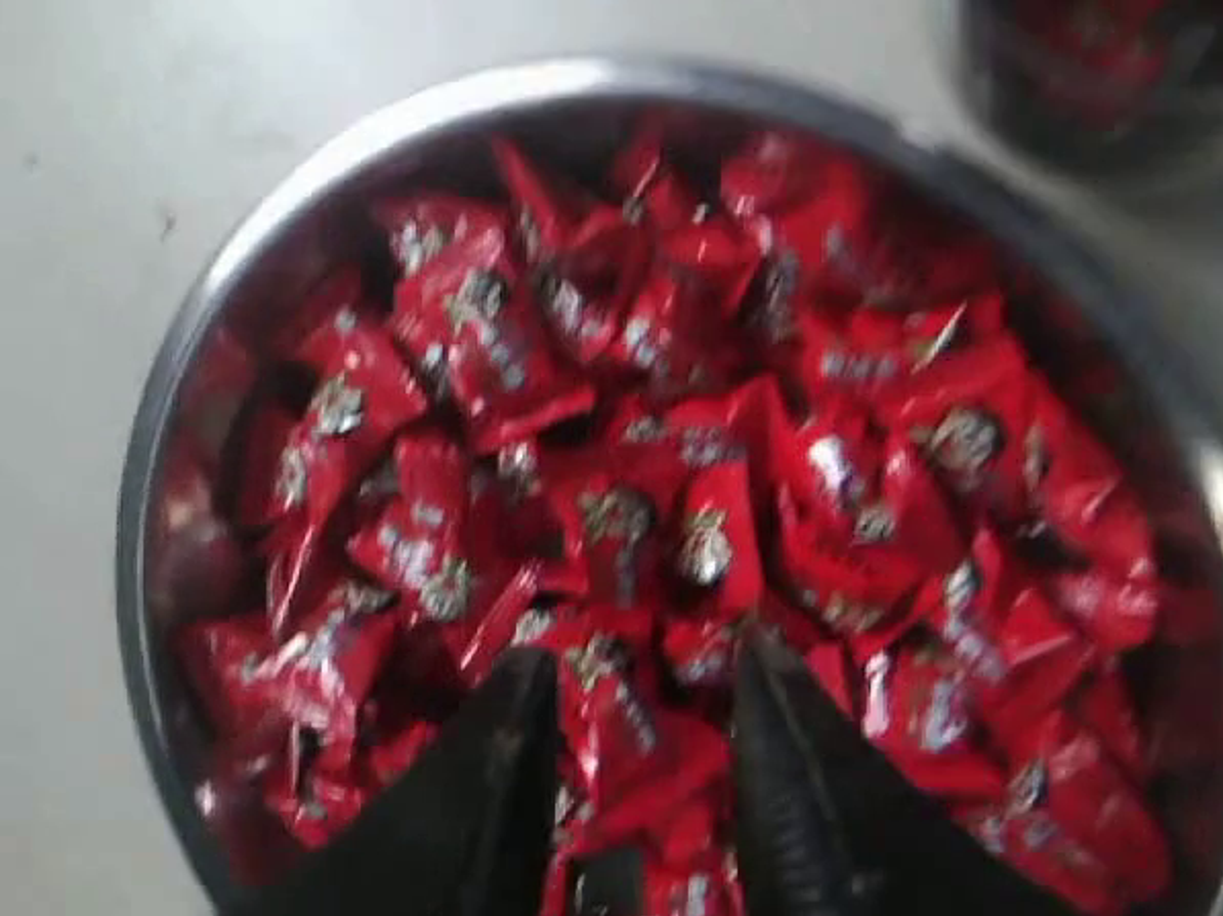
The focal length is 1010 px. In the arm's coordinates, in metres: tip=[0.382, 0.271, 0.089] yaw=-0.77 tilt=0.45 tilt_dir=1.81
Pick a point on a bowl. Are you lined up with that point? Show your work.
Bowl: pixel (1213, 695)
Spot straight below the gripper: (802, 569)
Error right in the image ≈ 0.070 m
Error up in the image ≈ -0.012 m
Image right, in the arm's axes = (cos(yaw), sin(yaw)) = (cos(-0.77), sin(-0.77)) = (0.718, -0.696)
Image up, in the arm's axes = (-sin(yaw), cos(yaw)) = (0.696, 0.718)
Move = error right × image right + error up × image up = 0.070 × (0.718, -0.696) + (-0.012) × (0.696, 0.718) = (0.042, -0.057) m
New position = tip + move = (0.382, 0.271) + (0.042, -0.057) = (0.424, 0.214) m
Length of the move = √(0.042² + (-0.057)²) = 0.071 m
Lined up (within 0.02 m)? 0.071 ≥ 0.02, so no
